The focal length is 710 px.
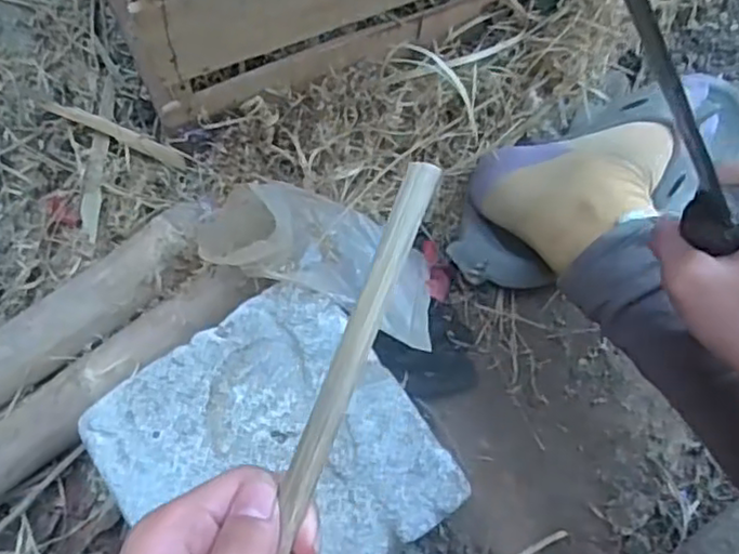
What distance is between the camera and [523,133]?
0.595m

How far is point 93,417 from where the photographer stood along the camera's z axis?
46.5 centimetres

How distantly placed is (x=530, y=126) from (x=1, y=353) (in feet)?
1.473

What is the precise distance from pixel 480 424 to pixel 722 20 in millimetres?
471

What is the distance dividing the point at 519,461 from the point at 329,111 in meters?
0.316

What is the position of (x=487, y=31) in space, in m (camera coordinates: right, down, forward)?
(0.100, -0.209, 0.605)

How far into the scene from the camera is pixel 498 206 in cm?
53.7

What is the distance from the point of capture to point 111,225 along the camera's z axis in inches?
22.40

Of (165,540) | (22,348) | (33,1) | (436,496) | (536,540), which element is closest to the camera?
(165,540)

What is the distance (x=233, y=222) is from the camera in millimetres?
500

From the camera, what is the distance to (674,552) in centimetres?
55.6

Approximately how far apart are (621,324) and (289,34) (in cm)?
30.9

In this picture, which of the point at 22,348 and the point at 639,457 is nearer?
the point at 22,348

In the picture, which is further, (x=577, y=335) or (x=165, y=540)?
(x=577, y=335)

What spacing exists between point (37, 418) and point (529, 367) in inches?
15.07

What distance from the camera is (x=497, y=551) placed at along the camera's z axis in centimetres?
55.6

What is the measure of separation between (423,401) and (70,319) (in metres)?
0.279

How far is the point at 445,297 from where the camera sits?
23.25 inches

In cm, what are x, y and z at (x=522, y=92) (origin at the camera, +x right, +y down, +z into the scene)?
(12.4, -15.1, 58.1)

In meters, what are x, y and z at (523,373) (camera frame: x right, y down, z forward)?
(0.126, 0.079, 0.592)

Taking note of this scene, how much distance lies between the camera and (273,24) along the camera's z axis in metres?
0.482

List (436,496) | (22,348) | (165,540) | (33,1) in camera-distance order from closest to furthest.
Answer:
(165,540) → (436,496) → (22,348) → (33,1)

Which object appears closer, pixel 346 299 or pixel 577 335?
pixel 346 299
